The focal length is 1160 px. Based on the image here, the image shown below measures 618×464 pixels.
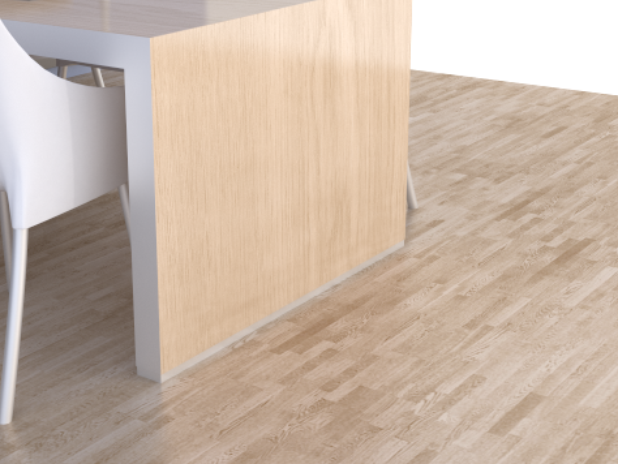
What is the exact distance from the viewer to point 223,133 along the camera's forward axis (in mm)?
2389

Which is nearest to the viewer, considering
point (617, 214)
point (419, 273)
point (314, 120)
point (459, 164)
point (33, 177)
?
point (33, 177)

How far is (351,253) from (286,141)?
45 centimetres

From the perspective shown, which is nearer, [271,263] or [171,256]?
[171,256]

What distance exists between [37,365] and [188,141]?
596 mm

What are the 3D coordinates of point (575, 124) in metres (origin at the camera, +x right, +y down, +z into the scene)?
(0.99, -0.40, 4.41)

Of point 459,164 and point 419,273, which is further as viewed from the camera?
point 459,164

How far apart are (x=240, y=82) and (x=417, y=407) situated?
0.75 meters

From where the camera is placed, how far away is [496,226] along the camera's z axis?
10.9 ft

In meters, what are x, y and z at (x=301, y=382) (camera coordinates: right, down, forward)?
(-0.02, 0.31, 2.40)

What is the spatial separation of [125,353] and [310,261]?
1.71ft

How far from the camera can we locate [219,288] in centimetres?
249

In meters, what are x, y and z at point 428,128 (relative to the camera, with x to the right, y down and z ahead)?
(0.44, -0.39, 4.35)

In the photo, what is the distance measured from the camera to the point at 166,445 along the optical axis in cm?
215

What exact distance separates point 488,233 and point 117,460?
1.49m

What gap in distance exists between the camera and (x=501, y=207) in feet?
11.4

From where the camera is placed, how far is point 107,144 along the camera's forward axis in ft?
7.64

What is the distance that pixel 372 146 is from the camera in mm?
2914

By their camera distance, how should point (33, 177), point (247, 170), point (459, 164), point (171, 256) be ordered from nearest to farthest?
point (33, 177), point (171, 256), point (247, 170), point (459, 164)

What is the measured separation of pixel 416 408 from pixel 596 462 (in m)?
0.35

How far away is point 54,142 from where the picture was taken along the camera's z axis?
220cm

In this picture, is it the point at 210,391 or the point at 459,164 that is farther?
the point at 459,164

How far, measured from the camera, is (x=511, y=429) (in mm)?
2240
